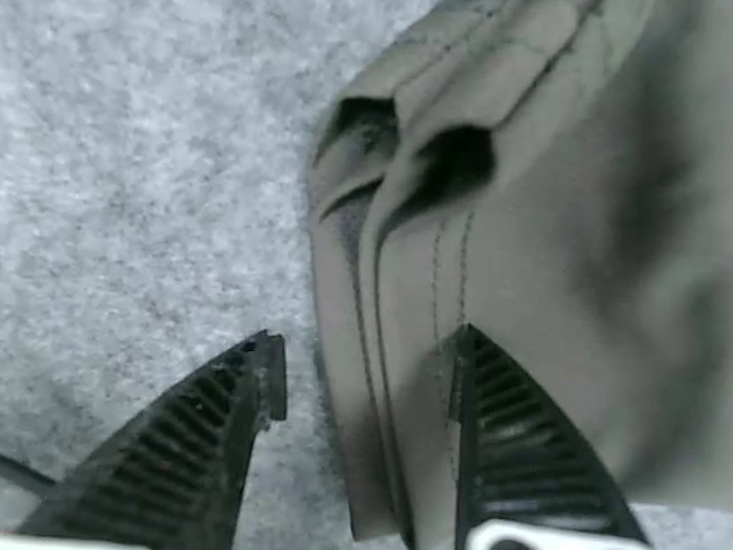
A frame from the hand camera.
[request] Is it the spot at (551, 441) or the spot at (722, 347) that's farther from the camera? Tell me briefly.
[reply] Probably the spot at (722, 347).
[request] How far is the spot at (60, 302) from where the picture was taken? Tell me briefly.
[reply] Somewhere near 11.7 centimeters.
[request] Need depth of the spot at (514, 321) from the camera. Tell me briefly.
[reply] About 12.4 centimeters.
